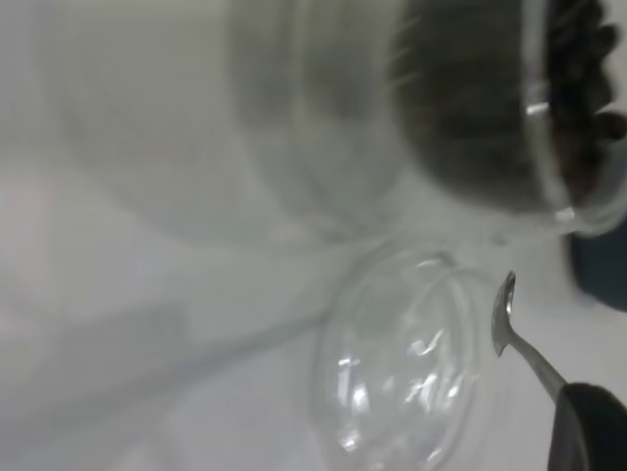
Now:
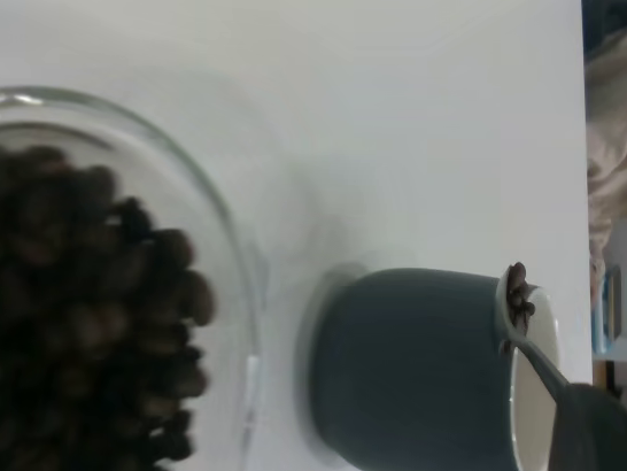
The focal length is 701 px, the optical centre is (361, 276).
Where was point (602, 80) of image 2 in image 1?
out of view
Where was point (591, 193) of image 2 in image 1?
out of view
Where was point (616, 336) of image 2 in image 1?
out of view
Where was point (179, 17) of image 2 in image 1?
out of view
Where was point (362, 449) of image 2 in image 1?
[617, 282]
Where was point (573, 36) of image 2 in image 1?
out of view
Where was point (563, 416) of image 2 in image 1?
on the gripper
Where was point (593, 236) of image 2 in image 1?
out of view
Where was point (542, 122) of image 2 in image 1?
out of view
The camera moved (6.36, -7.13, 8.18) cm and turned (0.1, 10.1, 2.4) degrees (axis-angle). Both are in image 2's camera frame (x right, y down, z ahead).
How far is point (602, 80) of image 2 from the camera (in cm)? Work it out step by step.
Same point in image 1: out of view, so can't triangulate
Estimated depth ≈ 95.8 cm
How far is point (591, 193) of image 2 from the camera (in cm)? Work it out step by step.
Same point in image 1: out of view, so can't triangulate
Estimated depth ≈ 104.9 cm
